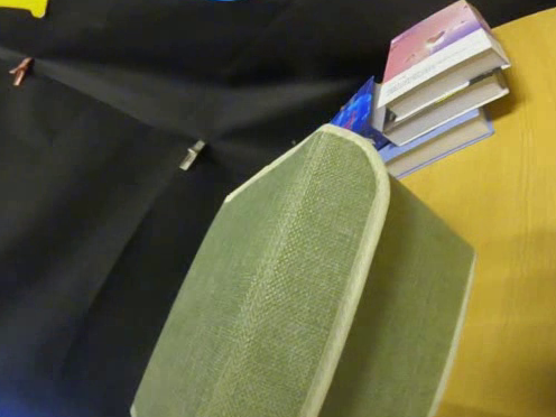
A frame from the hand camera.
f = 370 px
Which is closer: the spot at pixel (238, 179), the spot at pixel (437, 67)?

The closer one is the spot at pixel (437, 67).

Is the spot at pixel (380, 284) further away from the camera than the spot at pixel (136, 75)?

nope

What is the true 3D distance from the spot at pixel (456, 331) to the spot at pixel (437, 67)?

Close to 11.6 inches.

